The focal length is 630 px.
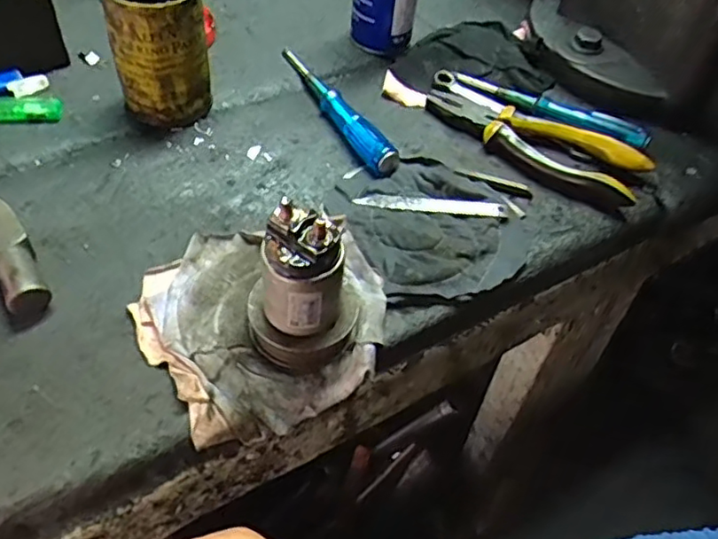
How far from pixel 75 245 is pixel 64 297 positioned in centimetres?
4.9

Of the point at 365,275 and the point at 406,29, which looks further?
the point at 406,29

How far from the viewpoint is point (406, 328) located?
17.41 inches

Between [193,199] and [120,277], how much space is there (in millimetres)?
89

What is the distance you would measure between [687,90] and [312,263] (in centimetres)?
41.0

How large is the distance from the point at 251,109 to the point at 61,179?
17.9 centimetres

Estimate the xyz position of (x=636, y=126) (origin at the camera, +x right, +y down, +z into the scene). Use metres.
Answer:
(0.250, -0.129, 0.566)

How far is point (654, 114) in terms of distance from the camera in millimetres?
586

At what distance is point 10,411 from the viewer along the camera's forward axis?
390 mm

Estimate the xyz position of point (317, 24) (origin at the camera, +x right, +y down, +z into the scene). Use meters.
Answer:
(-0.045, -0.265, 0.678)

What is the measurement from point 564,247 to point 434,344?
132mm

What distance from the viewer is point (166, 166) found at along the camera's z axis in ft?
1.73

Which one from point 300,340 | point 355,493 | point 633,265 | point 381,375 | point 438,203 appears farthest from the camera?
point 355,493

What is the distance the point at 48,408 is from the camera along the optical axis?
1.288ft

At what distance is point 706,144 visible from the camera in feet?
1.86

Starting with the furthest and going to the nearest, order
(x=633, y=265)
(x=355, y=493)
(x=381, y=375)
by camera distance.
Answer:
(x=355, y=493)
(x=633, y=265)
(x=381, y=375)

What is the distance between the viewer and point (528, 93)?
1.953 feet

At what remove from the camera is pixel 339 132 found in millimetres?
569

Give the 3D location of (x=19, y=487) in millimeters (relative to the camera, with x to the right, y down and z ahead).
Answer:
(-193, 124, 357)

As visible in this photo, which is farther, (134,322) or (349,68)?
(349,68)

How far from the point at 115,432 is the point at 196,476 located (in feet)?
0.19

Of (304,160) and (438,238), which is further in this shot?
(304,160)

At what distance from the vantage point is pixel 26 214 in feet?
1.59
